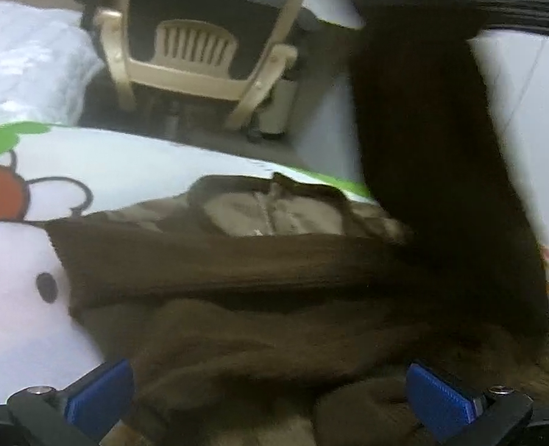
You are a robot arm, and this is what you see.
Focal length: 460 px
how far away is the beige office chair @ (x=206, y=28) from the camera in this shot
Roughly 101.1 cm.
Distance of the spot at (x=14, y=382) from the lens?
Roughly 18.4 cm.
Give me the range from the camera to the cartoon-print mat @ (x=11, y=241).
Roughly 25.7 cm.
Tell me the distance between the camera and the spot at (x=272, y=142).
Roughly 205.8 cm.
How far does the spot at (x=98, y=203) lie from the point of view of this shot?
Roughly 31.1 cm.
